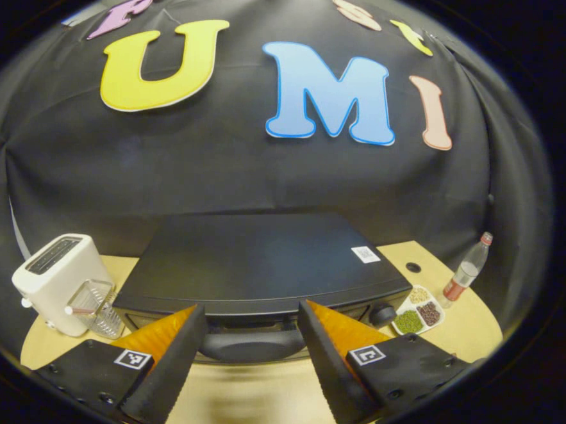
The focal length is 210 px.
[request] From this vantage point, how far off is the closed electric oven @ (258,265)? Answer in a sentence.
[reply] The camera is 0.231 m from the closed electric oven @ (258,265).
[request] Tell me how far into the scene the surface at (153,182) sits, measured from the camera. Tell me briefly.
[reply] Depth: 0.396 m.
